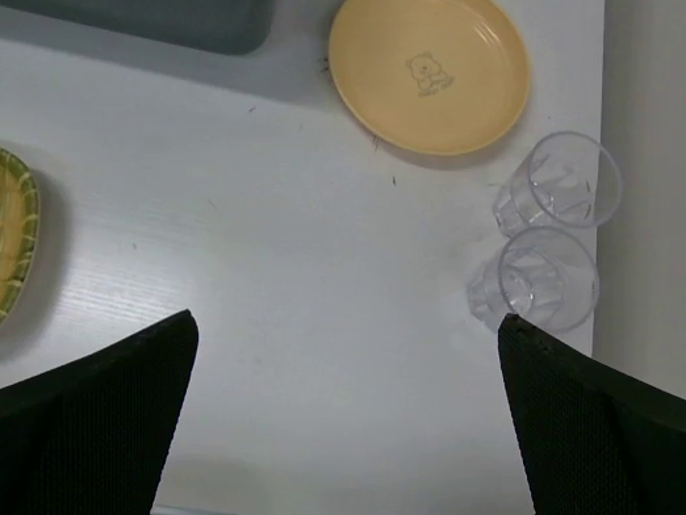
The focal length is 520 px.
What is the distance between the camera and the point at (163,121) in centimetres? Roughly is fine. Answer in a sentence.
I'd say 46 cm.

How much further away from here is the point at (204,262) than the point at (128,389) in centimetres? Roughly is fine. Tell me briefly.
About 33 cm.

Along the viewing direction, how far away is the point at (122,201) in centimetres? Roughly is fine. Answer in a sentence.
It's roughly 44 cm from the lens.

